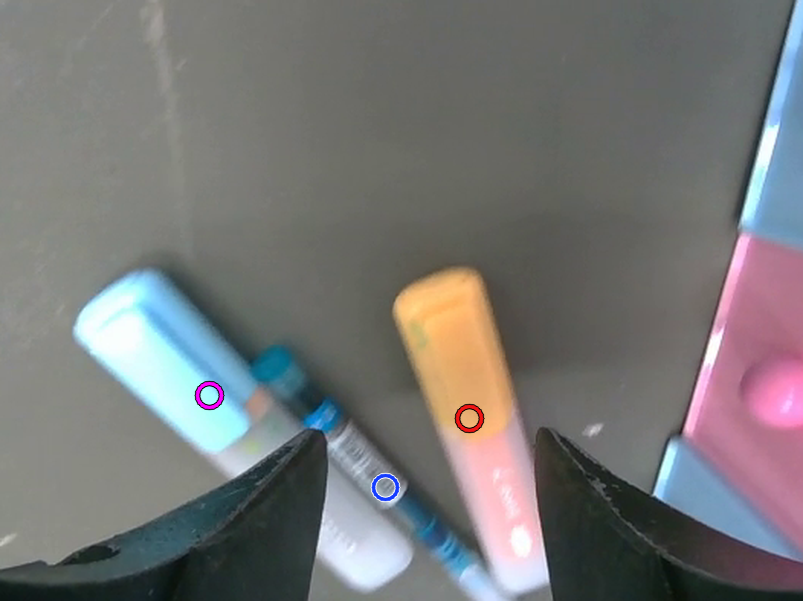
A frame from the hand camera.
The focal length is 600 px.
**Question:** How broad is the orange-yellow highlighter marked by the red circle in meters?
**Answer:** 0.023m

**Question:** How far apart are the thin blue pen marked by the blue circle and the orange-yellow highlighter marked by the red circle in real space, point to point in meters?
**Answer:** 0.035m

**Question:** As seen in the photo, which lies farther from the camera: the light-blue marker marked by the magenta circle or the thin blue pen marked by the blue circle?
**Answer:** the thin blue pen

